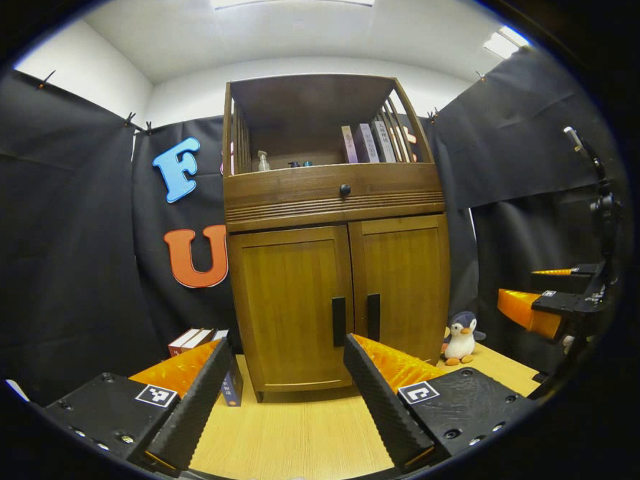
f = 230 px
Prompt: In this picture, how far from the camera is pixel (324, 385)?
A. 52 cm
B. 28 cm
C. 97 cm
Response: A

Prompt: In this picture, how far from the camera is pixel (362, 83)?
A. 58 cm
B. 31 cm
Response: A

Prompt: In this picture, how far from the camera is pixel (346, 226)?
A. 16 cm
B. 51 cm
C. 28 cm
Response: B

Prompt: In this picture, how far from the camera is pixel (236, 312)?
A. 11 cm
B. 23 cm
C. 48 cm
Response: C

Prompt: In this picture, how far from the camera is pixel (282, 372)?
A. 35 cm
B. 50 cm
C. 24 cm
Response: B

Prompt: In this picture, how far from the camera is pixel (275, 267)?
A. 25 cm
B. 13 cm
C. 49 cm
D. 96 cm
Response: C

